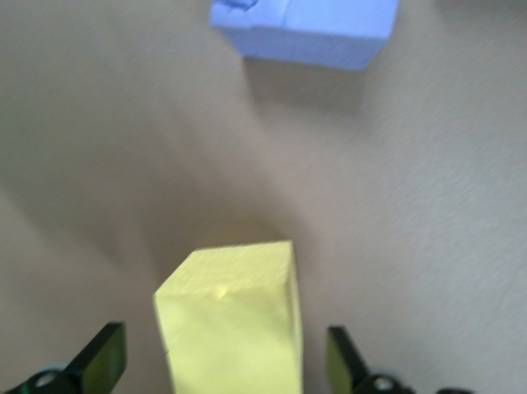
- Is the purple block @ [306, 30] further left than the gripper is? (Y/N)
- N
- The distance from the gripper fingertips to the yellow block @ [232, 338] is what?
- Roughly 0.8 inches
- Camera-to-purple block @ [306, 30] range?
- Roughly 4.5 inches
